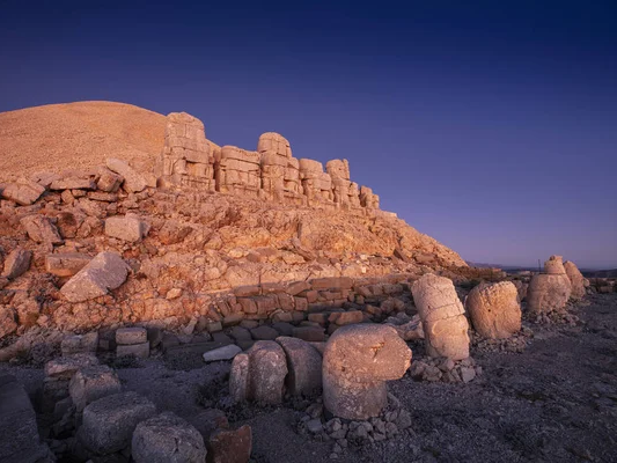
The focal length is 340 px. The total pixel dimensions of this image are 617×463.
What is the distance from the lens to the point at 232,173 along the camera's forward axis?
14.8m

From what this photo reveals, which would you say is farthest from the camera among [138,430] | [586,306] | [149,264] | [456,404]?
[586,306]

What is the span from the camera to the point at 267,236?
1233cm

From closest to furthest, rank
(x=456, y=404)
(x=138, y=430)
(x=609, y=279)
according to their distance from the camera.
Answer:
(x=138, y=430), (x=456, y=404), (x=609, y=279)

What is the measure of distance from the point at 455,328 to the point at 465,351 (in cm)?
49

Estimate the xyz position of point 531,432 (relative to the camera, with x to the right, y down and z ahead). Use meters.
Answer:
(2.85, 2.56, 4.48)

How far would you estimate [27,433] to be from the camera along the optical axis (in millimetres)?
3538

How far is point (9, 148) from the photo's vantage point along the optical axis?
2022cm

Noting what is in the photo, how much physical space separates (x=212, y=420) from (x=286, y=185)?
45.1ft

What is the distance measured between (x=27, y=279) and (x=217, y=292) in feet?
14.0

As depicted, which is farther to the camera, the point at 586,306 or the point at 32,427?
the point at 586,306

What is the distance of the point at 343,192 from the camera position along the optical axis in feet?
67.4

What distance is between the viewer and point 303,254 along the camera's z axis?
12.4 meters

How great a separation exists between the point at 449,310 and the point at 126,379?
596cm

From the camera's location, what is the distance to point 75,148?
21.9 m

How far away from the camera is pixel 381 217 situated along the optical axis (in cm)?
2074

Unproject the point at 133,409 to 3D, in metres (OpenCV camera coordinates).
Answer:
(-1.92, 1.95, 3.73)

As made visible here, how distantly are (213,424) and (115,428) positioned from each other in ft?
3.31

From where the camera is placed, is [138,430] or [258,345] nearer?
[138,430]

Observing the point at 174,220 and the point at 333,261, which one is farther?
the point at 333,261

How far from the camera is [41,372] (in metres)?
5.93

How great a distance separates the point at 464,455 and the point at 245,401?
9.64 ft

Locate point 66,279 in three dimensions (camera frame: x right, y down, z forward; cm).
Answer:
(-571, 113, 796)
